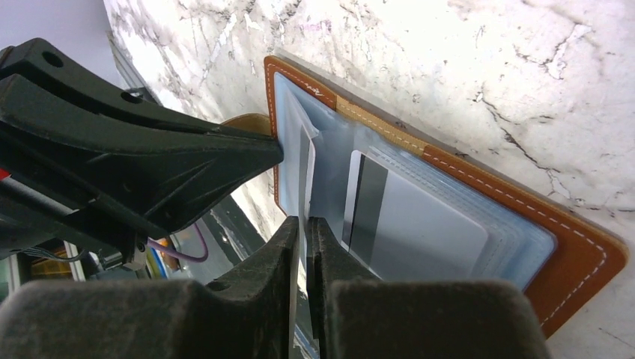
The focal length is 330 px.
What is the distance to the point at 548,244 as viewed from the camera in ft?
0.286

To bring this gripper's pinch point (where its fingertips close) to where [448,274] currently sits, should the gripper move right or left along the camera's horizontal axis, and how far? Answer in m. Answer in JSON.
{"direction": "right", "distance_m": 0.052}

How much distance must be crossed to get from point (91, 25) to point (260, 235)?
1.794ft

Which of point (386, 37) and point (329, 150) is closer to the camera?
point (386, 37)

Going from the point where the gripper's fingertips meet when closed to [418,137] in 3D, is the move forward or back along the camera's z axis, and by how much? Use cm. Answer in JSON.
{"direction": "back", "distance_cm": 3.3}

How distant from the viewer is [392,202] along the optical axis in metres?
0.124

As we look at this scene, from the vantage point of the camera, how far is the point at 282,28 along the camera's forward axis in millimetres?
159

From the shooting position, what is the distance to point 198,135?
0.164m

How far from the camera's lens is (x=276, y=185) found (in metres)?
0.213

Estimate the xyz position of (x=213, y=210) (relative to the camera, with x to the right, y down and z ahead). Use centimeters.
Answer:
(-12.9, 3.5, 39.0)

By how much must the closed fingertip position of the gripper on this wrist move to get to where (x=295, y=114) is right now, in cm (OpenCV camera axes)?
(-0.5, -5.1, 0.9)

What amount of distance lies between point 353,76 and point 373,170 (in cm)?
3.9

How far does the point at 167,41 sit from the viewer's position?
1.043 ft

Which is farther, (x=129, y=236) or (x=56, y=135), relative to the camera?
(x=129, y=236)

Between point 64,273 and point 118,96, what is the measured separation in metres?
2.666

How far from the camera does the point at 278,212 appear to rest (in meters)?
0.241

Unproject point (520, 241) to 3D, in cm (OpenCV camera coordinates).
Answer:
(5.7, 1.7, 9.2)

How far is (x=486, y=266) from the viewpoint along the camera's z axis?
10.3 cm

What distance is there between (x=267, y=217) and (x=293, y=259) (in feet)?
0.473

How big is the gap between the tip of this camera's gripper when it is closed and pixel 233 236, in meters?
0.233

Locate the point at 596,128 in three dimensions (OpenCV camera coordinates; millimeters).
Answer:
(64, -12, 75)

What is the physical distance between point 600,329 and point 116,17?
61.8cm

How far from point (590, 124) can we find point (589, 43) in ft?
0.059

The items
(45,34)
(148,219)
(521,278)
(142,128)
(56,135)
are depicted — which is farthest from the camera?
(45,34)

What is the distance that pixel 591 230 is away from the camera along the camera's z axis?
81 millimetres

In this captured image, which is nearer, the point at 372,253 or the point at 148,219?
the point at 372,253

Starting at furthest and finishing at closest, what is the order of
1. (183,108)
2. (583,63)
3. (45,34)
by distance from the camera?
1. (45,34)
2. (183,108)
3. (583,63)
